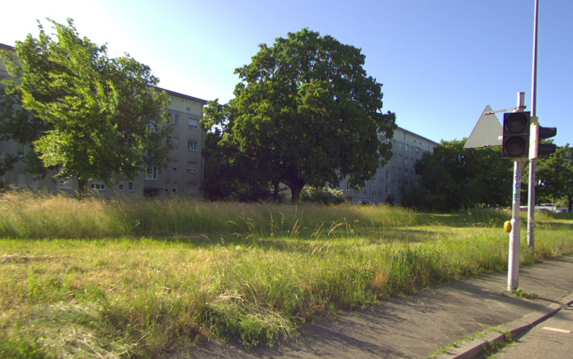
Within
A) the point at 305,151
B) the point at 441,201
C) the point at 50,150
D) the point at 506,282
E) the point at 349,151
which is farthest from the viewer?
the point at 441,201

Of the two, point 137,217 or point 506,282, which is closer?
point 506,282

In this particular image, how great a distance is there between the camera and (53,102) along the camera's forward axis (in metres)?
14.9

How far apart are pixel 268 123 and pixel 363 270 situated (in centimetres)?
2528

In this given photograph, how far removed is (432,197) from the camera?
2633 inches

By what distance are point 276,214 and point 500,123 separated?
10251 mm

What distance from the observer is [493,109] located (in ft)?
26.9

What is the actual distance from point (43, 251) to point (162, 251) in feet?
7.08

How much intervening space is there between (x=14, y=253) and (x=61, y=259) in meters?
0.76

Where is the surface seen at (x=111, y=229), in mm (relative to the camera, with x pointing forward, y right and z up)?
(11434, -4884, -1329)

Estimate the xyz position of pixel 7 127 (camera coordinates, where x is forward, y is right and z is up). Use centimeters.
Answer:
(2675, -1832, 331)

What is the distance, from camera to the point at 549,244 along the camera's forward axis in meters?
13.1

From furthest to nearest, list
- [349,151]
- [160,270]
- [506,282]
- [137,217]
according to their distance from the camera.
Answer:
[349,151], [137,217], [506,282], [160,270]

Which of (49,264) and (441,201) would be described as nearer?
(49,264)

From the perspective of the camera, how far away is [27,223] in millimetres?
10239

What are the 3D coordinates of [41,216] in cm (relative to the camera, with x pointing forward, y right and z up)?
(1078, -650, -92)

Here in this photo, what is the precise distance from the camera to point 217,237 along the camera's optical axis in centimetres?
1227

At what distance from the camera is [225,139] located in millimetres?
33789

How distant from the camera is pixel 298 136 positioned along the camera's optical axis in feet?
105

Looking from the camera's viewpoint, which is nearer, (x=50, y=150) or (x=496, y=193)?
(x=50, y=150)

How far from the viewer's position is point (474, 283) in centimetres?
798

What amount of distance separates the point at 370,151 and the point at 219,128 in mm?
14303

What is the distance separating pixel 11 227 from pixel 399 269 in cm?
896
